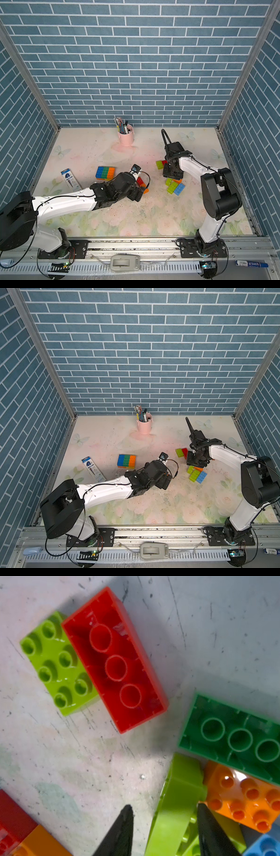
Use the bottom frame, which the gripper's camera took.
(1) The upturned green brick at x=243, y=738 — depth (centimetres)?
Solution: 8.2 centimetres
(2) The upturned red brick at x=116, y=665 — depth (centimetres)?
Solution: 9.2 centimetres
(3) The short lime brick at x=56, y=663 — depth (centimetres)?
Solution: 10.2 centimetres
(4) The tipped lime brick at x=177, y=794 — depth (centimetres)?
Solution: 8.3 centimetres
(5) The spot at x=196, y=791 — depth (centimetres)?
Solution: 8.0 centimetres
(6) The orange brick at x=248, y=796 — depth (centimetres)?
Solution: 8.4 centimetres
